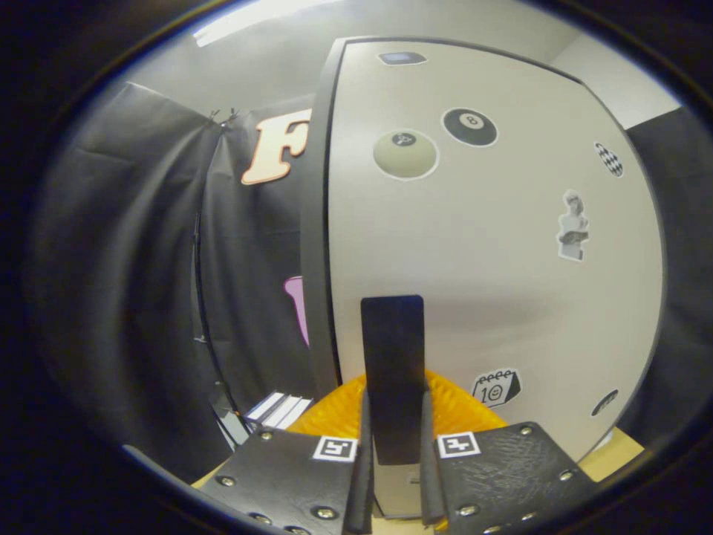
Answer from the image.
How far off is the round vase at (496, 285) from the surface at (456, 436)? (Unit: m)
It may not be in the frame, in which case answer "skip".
skip
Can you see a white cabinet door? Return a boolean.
True
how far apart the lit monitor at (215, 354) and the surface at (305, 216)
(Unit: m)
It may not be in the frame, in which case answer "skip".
skip
